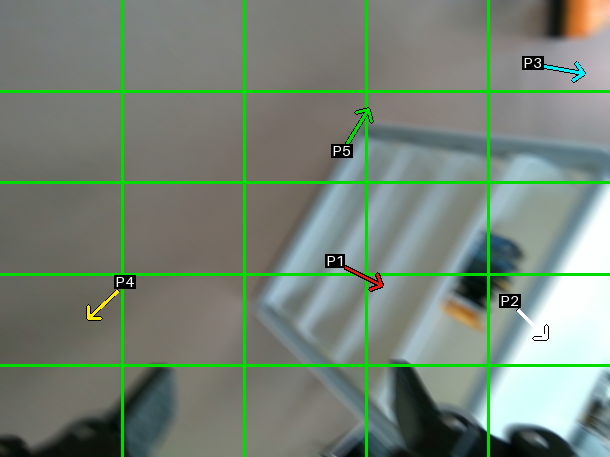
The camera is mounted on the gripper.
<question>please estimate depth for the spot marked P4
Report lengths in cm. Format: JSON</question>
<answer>{"answer_cm": 37.3}</answer>
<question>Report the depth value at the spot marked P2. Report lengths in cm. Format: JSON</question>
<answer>{"answer_cm": 29.2}</answer>
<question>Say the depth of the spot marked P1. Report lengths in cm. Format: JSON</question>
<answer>{"answer_cm": 36.7}</answer>
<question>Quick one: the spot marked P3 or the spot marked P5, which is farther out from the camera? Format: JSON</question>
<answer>{"answer": "spot marked P3"}</answer>
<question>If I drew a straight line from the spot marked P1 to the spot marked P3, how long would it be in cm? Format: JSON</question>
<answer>{"answer_cm": 76.7}</answer>
